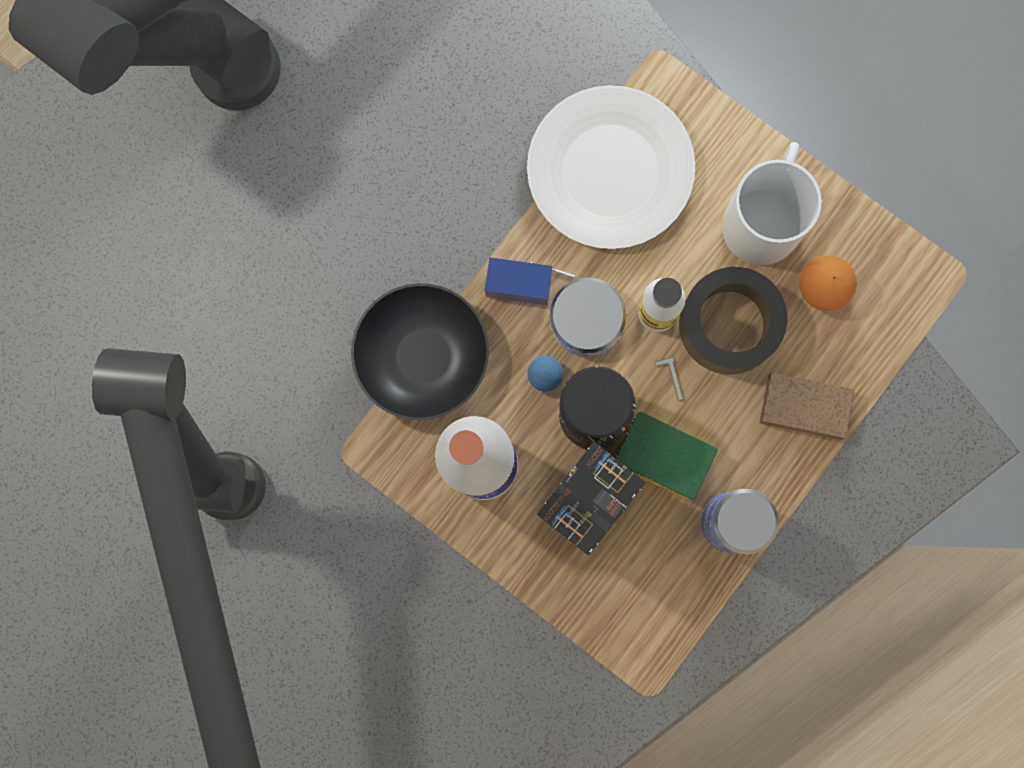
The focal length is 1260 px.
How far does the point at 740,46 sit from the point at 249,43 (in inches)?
47.81

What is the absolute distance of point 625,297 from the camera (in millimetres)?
1425

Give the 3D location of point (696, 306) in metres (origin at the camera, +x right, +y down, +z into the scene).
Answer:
(0.201, -0.085, 1.373)

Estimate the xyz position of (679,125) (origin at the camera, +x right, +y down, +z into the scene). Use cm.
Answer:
(19.0, -29.3, 142.7)

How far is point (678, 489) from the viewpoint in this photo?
135.9 centimetres

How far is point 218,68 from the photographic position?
1350 mm

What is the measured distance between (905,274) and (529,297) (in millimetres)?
426

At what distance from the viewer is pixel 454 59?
146.7cm

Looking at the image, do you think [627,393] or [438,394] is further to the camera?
[438,394]

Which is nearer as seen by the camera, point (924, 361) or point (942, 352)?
point (924, 361)

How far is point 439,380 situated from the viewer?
1416mm

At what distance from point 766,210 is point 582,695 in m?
0.580

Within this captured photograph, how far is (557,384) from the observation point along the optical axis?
1.389m

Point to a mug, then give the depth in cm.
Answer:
[771,210], 142.7 cm

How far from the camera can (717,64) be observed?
2310 mm

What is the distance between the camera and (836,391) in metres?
1.380

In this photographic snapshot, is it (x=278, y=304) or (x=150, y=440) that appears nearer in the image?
(x=150, y=440)

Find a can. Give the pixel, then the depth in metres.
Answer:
(587,317), 1.388 metres

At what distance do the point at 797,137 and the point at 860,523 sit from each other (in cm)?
109.3
